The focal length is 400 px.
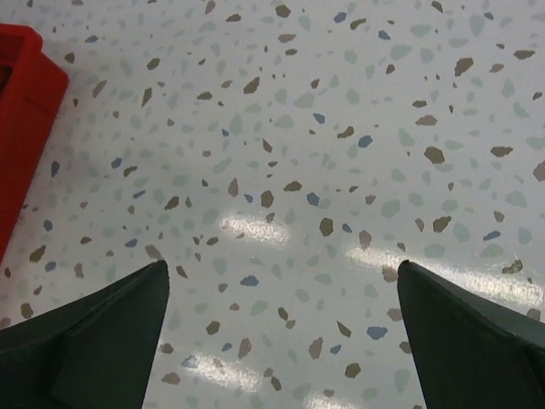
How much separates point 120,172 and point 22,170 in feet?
0.41

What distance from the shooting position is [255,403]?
14.76 inches

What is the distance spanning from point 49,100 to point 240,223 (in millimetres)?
300

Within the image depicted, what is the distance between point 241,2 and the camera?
503 millimetres

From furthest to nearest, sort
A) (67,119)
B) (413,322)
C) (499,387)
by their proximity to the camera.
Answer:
(67,119), (413,322), (499,387)

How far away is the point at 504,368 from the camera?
0.07m

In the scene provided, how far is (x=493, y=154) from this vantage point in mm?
381

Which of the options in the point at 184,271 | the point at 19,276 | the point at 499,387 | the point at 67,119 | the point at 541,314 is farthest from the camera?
the point at 67,119

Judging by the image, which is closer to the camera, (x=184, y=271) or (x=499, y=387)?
(x=499, y=387)

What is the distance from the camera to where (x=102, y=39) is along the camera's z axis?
545 mm

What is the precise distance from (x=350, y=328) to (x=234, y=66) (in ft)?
1.07

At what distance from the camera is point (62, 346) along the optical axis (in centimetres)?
7.9

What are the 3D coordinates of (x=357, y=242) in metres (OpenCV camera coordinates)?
(0.085, 0.038, 0.391)

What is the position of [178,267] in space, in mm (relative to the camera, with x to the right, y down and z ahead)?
(-102, 68, 432)

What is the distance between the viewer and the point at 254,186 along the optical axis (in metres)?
0.43

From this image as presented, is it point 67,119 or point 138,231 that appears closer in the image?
point 138,231

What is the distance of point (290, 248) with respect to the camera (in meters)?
0.41

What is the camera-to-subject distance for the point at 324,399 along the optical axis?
0.36 metres

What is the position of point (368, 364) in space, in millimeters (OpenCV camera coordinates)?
(90, 149, 359)

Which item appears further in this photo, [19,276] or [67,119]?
[67,119]

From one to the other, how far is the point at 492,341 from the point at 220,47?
480 millimetres

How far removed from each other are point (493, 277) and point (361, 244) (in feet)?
0.40

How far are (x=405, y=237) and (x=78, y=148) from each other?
407 millimetres
